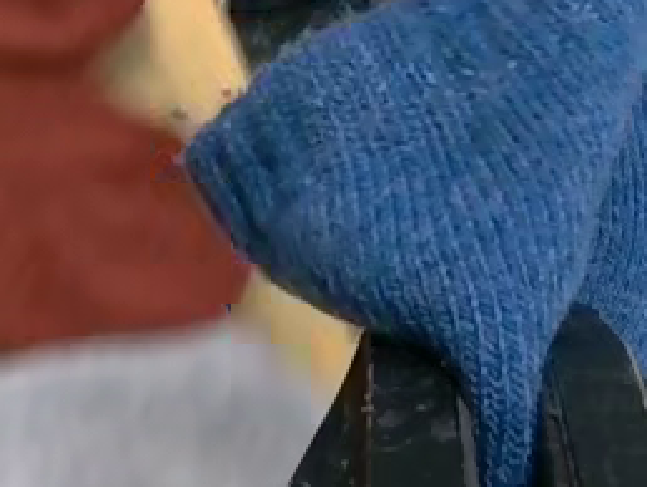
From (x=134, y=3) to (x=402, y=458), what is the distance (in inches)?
10.25

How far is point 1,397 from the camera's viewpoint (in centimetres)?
24.1

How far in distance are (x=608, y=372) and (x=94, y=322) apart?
200 millimetres

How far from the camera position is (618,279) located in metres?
0.100

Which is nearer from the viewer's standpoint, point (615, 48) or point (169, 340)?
point (615, 48)

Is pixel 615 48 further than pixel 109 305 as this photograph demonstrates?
No

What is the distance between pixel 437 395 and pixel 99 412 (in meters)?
0.189

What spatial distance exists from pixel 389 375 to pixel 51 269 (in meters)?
0.197

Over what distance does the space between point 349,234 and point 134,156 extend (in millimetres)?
209

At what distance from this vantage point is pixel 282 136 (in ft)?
0.301

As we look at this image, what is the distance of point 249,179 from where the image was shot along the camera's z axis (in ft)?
0.306

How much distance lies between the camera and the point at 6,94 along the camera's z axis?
282mm

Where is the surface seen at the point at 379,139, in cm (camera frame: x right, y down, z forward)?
(0.5, -0.9, 8.9)

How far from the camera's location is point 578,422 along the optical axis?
71 mm

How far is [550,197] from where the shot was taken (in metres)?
0.085

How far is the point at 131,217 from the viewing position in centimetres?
27.5

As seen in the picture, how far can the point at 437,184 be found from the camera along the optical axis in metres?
0.085

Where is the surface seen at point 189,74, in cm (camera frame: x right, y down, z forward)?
(-4.2, -5.4, 31.4)

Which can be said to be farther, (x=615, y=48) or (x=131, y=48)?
(x=131, y=48)

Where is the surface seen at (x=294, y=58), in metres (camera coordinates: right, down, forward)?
(-0.003, -0.018, 0.095)

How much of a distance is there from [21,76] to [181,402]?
0.352ft
